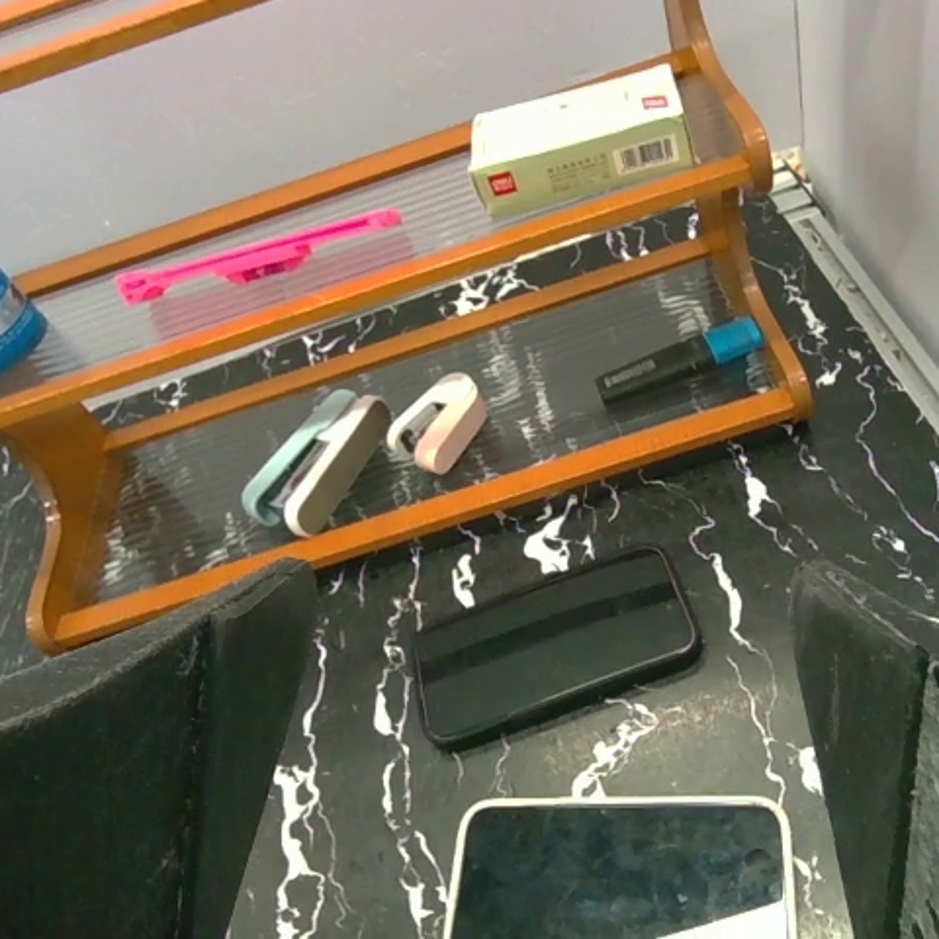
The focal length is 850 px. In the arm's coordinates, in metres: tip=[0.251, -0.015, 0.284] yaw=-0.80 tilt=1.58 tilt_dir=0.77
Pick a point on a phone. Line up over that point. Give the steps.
Phone: at (619, 871)
Spot straight below the gripper: (731, 932)
Offset right in the image ≈ -0.046 m
Offset up in the image ≈ 0.026 m
Image right, in the arm's axes = (cos(yaw), sin(yaw)) = (cos(-0.80), sin(-0.80)) = (0.697, -0.717)
Image up, in the arm's axes = (-sin(yaw), cos(yaw)) = (0.717, 0.697)
Move = offset right * image right + offset up * image up = -0.046 * (0.697, -0.717) + 0.026 * (0.717, 0.697) = (-0.013, 0.051) m
Target = tip + move = (0.251, -0.015) + (-0.013, 0.051) = (0.238, 0.036) m
Length of the move = sqrt((-0.013)^2 + 0.051^2) = 0.053 m
Lined up already (within 0.02 m)? 0.053 >= 0.02, so no
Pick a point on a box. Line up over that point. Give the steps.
Box: at (580, 132)
Spot straight below the gripper: (731, 932)
Offset right in the image ≈ -0.015 m
Offset up in the image ≈ 0.324 m
Image right, in the arm's axes = (cos(yaw), sin(yaw)) = (cos(-0.80), sin(-0.80)) = (0.697, -0.717)
Image up, in the arm's axes = (-sin(yaw), cos(yaw)) = (0.717, 0.697)
Move = offset right * image right + offset up * image up = -0.015 * (0.697, -0.717) + 0.324 * (0.717, 0.697) = (0.222, 0.237) m
Target = tip + move = (0.251, -0.015) + (0.222, 0.237) = (0.473, 0.222) m
Length of the move = sqrt(0.222^2 + 0.237^2) = 0.325 m
Lined up already (within 0.02 m)? 0.325 >= 0.02, so no
